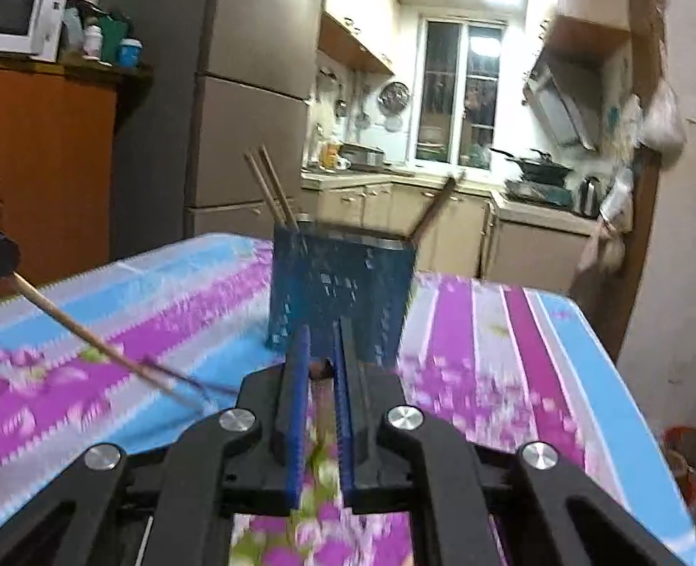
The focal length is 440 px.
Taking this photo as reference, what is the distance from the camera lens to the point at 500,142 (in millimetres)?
3423

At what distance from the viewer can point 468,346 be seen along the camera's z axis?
0.534 m

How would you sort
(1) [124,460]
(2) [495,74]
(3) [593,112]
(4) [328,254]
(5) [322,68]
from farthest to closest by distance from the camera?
(2) [495,74]
(5) [322,68]
(3) [593,112]
(4) [328,254]
(1) [124,460]

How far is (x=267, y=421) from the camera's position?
84 mm

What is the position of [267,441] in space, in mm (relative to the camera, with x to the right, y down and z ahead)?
(-15, 31, 79)

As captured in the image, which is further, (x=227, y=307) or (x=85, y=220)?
(x=85, y=220)

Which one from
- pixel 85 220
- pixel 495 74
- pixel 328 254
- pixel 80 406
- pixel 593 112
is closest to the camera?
pixel 80 406

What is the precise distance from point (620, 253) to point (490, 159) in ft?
7.710

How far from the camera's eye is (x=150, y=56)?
3.328 ft

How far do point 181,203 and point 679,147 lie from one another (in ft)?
5.408

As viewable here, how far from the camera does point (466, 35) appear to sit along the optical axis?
3.263 m

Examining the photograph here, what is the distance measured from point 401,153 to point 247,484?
12.276 ft

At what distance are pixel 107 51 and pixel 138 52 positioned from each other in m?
0.088

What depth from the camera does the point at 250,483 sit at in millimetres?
67

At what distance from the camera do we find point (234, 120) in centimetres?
109.3

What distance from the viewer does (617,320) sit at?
1.460 meters

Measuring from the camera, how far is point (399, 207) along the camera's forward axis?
3295 mm

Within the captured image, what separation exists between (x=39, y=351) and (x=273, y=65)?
1103mm

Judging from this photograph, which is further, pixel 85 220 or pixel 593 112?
pixel 593 112

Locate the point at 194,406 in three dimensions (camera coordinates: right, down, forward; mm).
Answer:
(-123, 104, 329)

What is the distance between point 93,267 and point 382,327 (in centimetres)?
96.6

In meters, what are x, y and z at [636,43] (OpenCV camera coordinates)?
(1.199, -0.914, 1.265)

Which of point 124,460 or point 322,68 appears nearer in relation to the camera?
point 124,460
